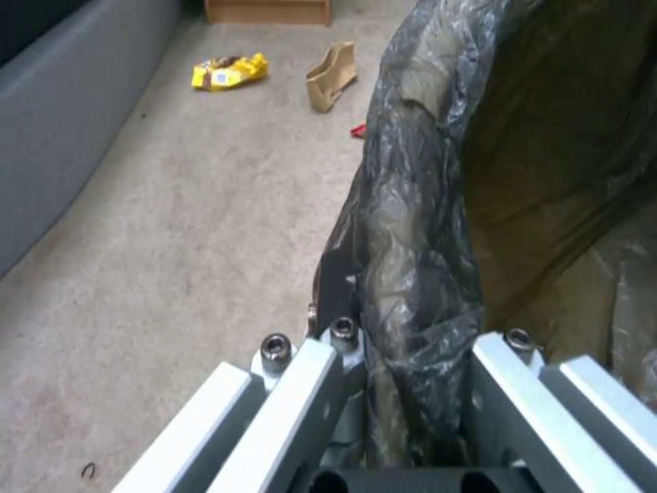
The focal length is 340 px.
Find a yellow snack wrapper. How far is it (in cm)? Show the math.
Pixel: (226, 72)
Edge pixels: (192, 77), (267, 68)
Size in the image = sqrt((267 - 192)^2 + (77 - 68)^2) = 76 px
Physical size: about 18.6 cm
Distance from the camera = focal length * physical size / size in the image = 340 * 18.6 / 76 = 83.2 cm
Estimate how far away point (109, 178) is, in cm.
66.1
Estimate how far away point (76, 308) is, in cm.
49.8
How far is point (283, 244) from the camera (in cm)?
56.2
